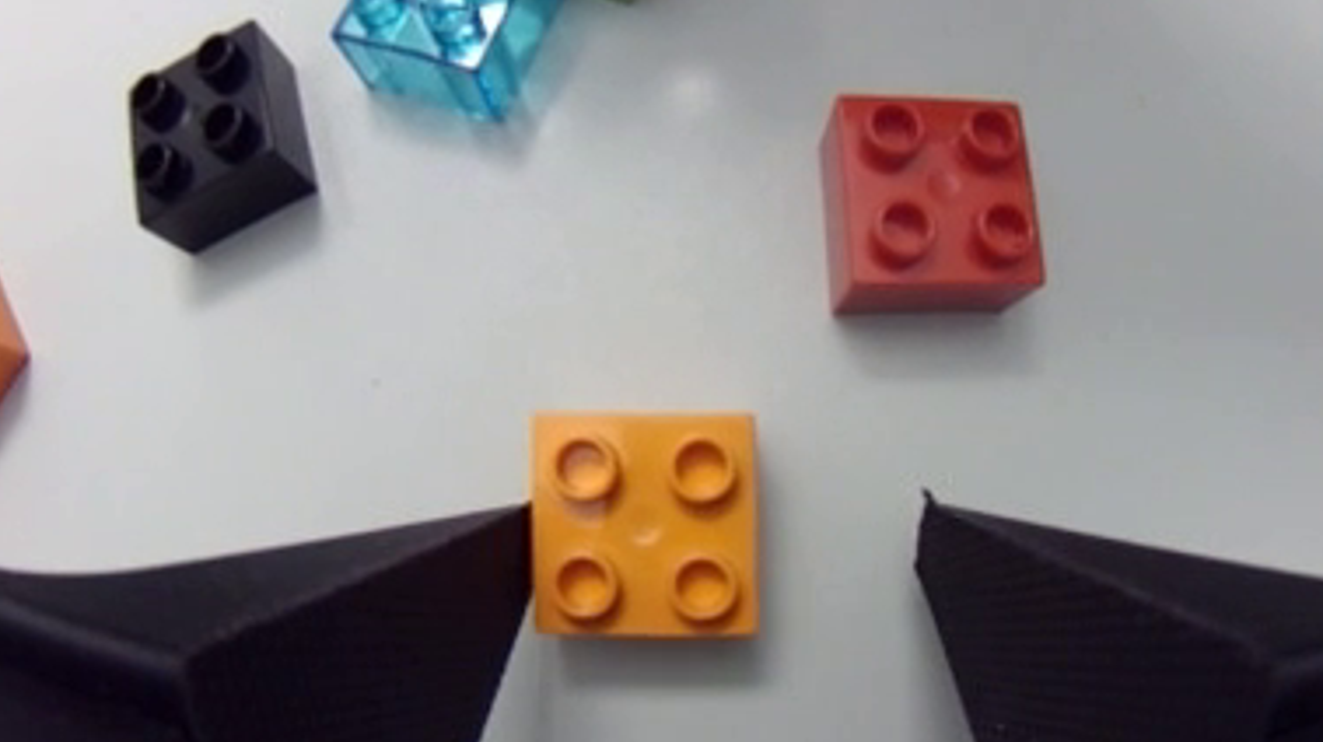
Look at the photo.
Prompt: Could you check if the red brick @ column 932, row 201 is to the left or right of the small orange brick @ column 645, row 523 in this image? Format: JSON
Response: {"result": "right"}

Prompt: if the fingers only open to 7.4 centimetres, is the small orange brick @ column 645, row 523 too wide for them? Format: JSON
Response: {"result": false}

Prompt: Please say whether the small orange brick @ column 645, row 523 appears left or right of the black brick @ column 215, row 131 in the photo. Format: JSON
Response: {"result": "right"}

